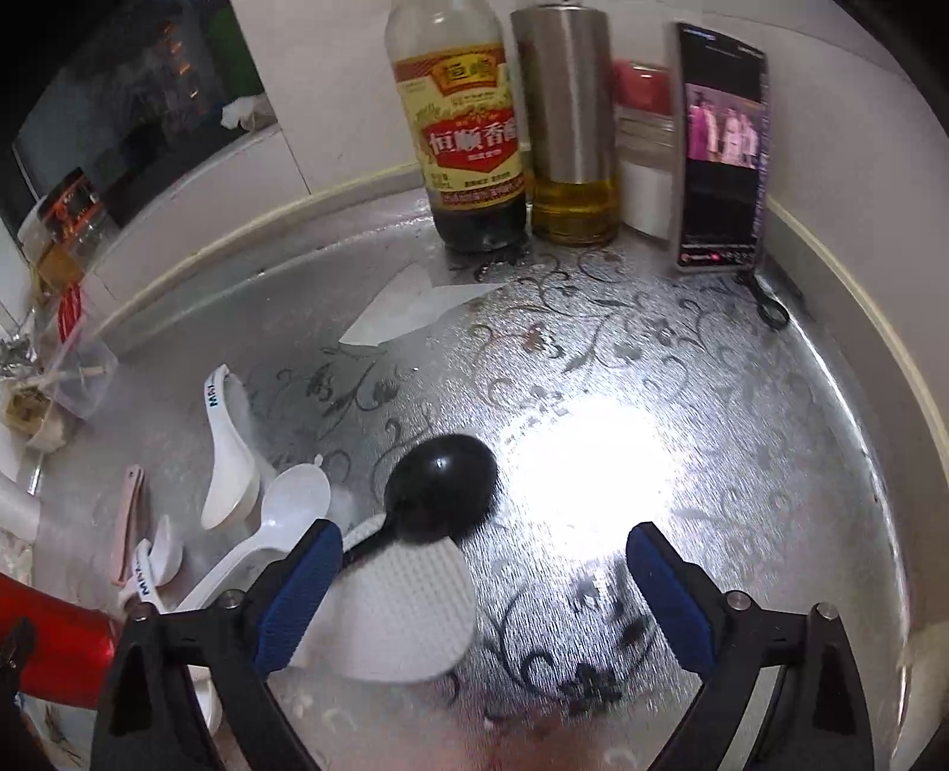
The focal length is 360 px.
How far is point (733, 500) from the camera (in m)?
0.123
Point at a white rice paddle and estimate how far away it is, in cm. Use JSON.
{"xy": [410, 611], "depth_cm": 12.4}
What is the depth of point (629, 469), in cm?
14.0
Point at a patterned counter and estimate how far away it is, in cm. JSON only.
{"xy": [653, 356], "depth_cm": 16.5}
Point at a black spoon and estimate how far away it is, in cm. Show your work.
Location: (439, 487)
Opposite edges: (414, 445), (429, 543)
Span in the image = sqrt((429 - 414)**2 + (543 - 445)**2) = 99 px
True span ~ 3.8 cm
Distance = focal length * true span / span in the image = 360 * 3.8 / 99 = 13.8 cm
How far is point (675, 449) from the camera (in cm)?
14.0
